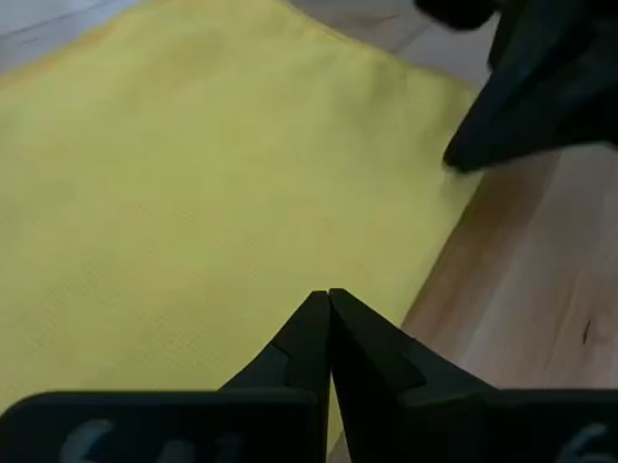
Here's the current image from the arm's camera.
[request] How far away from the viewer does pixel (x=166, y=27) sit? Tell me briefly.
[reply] I'd estimate 23.6 cm.
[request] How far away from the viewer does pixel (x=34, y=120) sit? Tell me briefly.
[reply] I'd estimate 17.3 cm.
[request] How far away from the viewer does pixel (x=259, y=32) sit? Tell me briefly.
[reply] I'd estimate 25.0 cm.
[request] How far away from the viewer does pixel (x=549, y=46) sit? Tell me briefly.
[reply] I'd estimate 14.7 cm.
